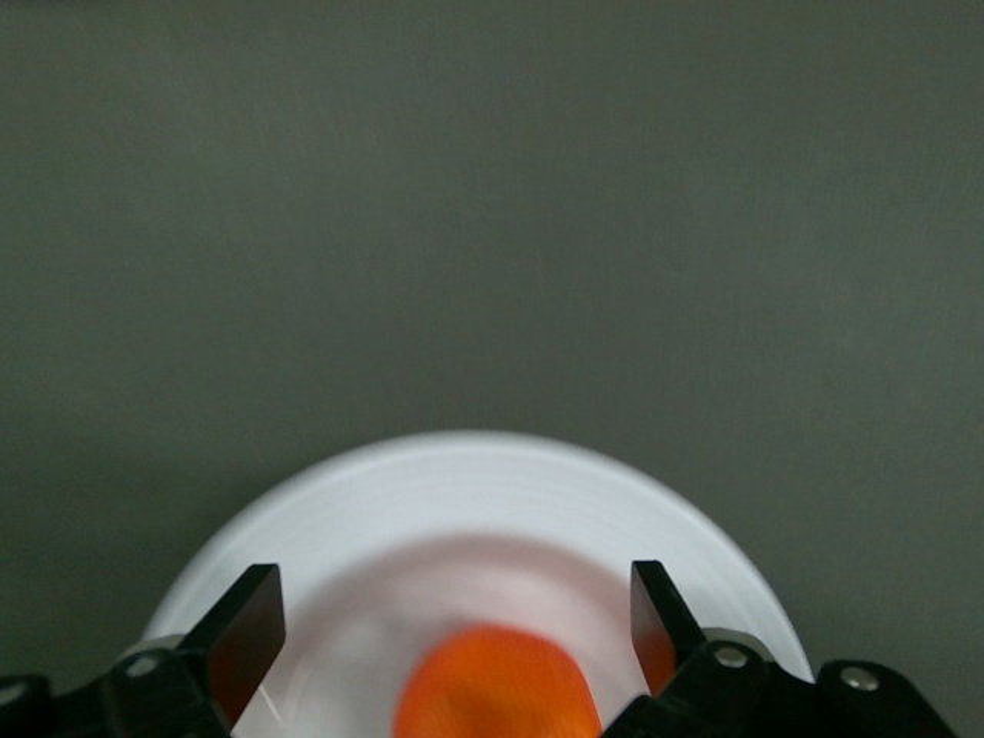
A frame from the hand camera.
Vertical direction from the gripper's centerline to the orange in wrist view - down
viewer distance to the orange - 195 mm
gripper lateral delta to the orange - 10 mm to the right
